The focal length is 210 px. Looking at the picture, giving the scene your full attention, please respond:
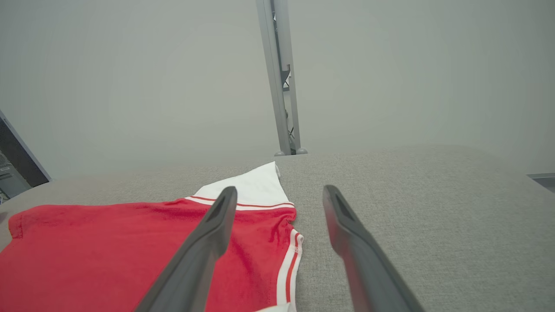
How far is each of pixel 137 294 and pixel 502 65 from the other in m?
0.89

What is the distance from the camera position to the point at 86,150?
0.77m

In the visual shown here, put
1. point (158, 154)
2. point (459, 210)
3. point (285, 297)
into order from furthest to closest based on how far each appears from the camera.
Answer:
point (158, 154) > point (459, 210) > point (285, 297)

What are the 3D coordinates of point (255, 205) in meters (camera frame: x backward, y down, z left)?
(-0.284, 0.044, 0.030)

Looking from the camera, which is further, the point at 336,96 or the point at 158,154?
the point at 158,154

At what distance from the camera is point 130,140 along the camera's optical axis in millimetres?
740

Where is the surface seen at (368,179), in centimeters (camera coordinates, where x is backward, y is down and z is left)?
(-32.1, 1.1, -13.6)

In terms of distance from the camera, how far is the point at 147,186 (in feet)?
1.29

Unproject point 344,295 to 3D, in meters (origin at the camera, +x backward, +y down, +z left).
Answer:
(-0.181, 0.106, -0.057)

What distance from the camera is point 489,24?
49.1cm

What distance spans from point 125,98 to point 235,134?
366 mm

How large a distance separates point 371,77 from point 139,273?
2.195 feet

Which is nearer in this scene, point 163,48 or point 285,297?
point 285,297

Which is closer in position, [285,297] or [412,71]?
[285,297]

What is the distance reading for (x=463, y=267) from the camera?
19.0 centimetres

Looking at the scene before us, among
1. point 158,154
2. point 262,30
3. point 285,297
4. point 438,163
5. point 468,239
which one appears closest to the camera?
point 285,297

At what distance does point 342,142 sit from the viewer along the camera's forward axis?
0.70 metres

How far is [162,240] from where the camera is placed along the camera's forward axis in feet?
0.84

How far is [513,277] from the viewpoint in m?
0.18

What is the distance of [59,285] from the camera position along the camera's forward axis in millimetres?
221

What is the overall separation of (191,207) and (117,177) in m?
0.30

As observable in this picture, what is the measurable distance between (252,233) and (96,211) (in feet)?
0.89

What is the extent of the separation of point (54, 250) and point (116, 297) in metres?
0.15
